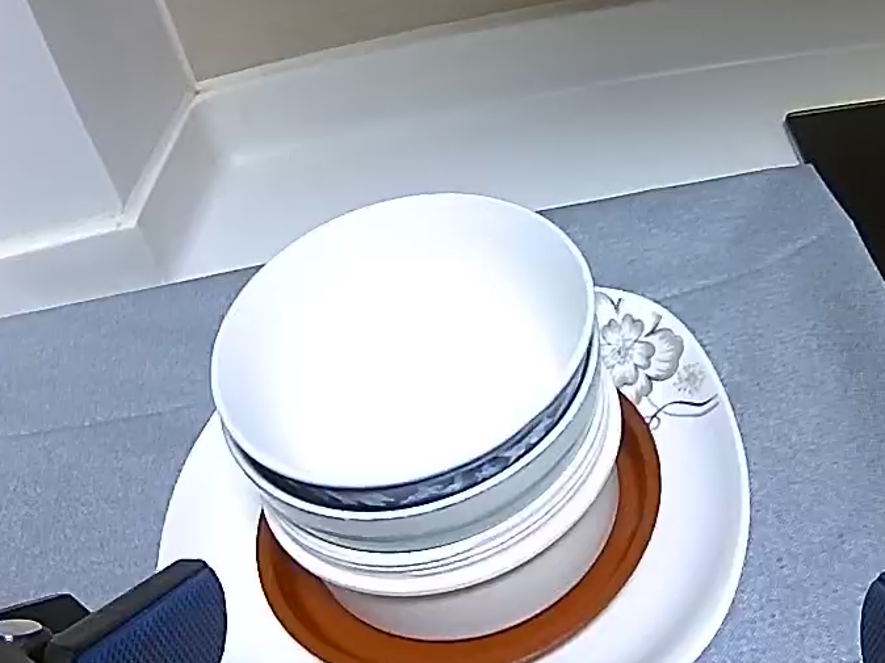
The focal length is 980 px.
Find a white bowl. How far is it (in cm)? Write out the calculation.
Pixel: (411, 331)
Opposite edges: (211, 382), (593, 302)
Size in the image = √((593 - 211)² + (382 - 302)²) = 390 px
Actual size ≈ 11.5 cm
Depth = focal length × actual size / size in the image = 980 × 11.5 / 390 = 28.9 cm
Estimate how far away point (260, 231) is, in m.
0.564
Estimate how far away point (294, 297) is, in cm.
30.7
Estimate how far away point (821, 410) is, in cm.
37.4
